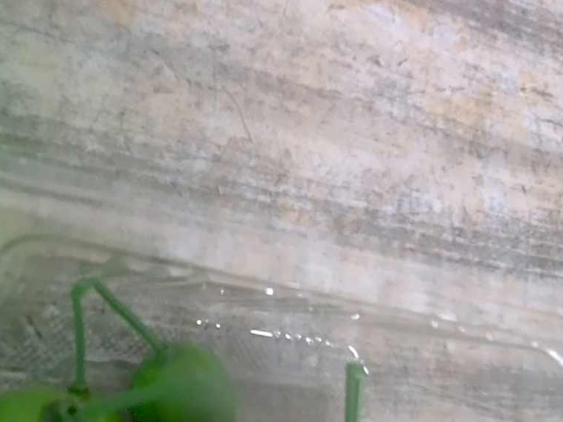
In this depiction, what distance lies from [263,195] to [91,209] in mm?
45

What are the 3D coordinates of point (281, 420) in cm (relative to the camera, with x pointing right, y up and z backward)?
(-0.1, -5.0, -13.1)

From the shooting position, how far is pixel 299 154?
0.139m

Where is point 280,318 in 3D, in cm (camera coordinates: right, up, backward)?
(-0.1, -2.6, -13.3)

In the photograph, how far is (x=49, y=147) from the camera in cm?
10.9

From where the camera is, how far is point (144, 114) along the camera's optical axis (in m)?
0.120

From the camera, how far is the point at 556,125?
7.17 inches

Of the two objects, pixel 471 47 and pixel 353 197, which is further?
pixel 471 47

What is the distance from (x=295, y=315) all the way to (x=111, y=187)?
5.7 cm

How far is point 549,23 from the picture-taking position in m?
0.185

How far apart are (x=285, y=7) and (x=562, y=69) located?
10.4cm

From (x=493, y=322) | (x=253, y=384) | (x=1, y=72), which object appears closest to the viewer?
(x=1, y=72)

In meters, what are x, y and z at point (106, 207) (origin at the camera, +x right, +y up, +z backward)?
(-0.043, 0.001, -0.114)

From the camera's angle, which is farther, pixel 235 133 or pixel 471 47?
pixel 471 47

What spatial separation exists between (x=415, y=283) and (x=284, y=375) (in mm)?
47

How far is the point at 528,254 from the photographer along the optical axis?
6.76 inches

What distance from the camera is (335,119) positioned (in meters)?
0.145

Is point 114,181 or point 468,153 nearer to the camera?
point 114,181

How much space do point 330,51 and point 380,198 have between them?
42 millimetres

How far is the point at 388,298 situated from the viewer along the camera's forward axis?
14.8 centimetres

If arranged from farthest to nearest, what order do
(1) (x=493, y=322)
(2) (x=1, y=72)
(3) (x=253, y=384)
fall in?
(1) (x=493, y=322) > (3) (x=253, y=384) > (2) (x=1, y=72)

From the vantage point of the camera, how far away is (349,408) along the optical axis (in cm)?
13.9

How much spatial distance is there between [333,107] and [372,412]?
0.260 ft
